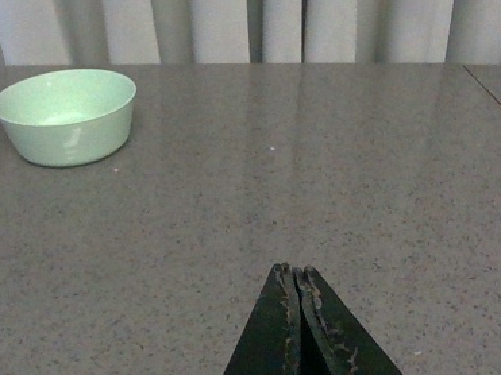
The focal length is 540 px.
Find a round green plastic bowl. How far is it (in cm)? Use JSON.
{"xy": [65, 132], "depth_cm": 40.0}
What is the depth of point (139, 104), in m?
0.534
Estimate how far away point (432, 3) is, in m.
0.600
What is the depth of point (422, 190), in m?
0.397
